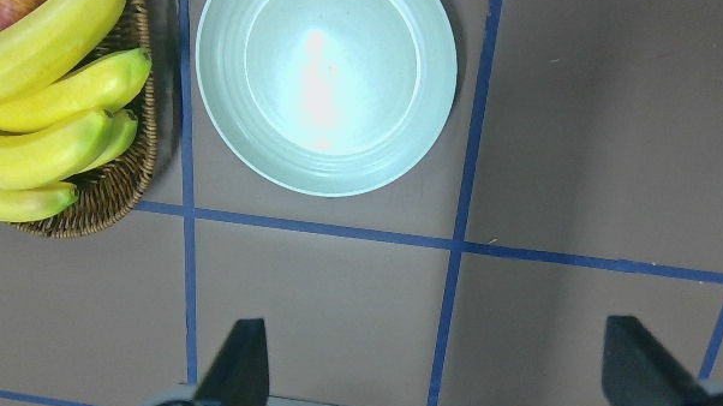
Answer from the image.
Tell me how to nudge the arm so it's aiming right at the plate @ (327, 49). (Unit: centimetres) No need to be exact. 7 cm left, then 9 cm up
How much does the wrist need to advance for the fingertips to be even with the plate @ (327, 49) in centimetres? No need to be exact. 29 cm
